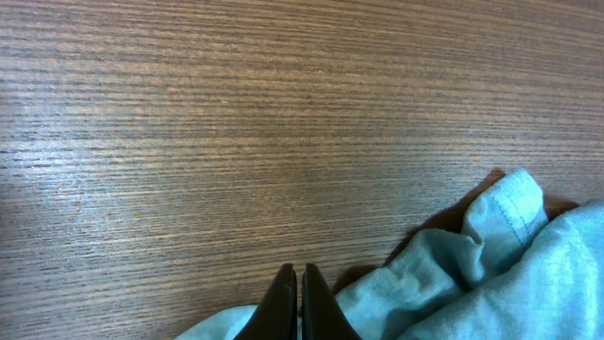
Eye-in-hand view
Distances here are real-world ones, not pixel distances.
- line length point (166, 36) to point (132, 280): 85 mm
- distance camera to point (132, 280): 101 mm
- point (93, 138) range from camera: 100 mm
- point (28, 18) z distance from camera: 98 mm
- point (230, 91) depth estimate: 112 mm
